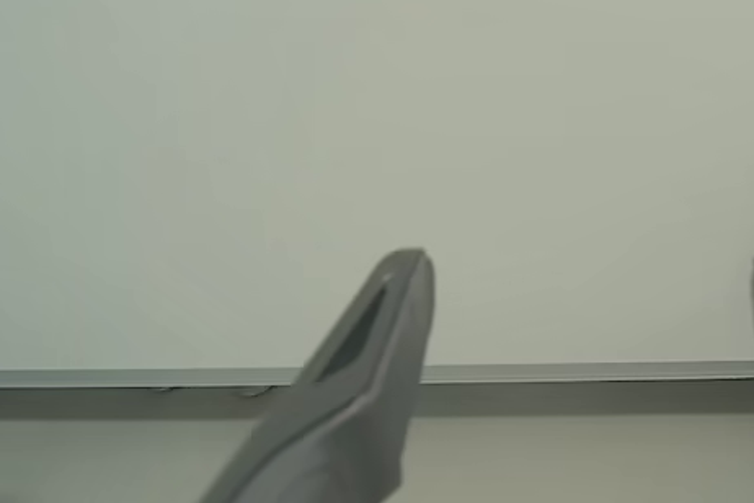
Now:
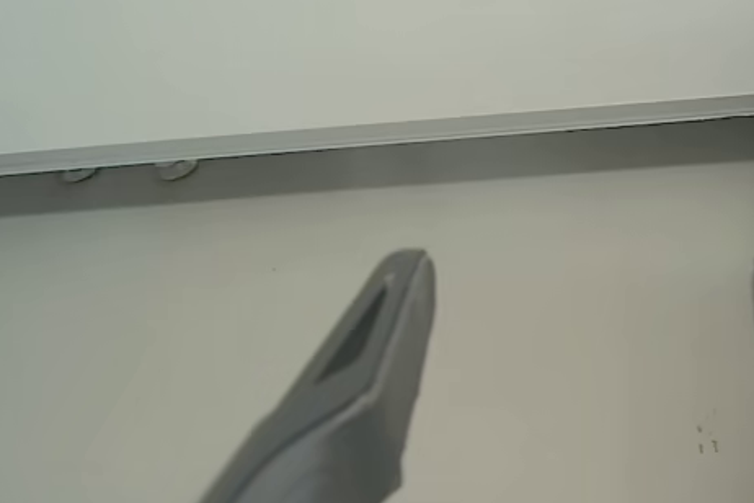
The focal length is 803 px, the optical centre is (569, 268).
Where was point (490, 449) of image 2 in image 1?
out of view
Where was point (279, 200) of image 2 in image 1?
hidden
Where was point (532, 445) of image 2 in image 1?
out of view
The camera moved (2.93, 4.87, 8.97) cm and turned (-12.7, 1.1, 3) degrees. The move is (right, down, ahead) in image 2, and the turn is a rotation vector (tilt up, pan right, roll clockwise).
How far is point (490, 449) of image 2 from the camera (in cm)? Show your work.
Match in image 1: out of view, so can't triangulate
Depth ≈ 52.0 cm
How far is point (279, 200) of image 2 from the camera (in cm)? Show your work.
Match in image 1: hidden, so can't triangulate
Depth ≈ 72.1 cm
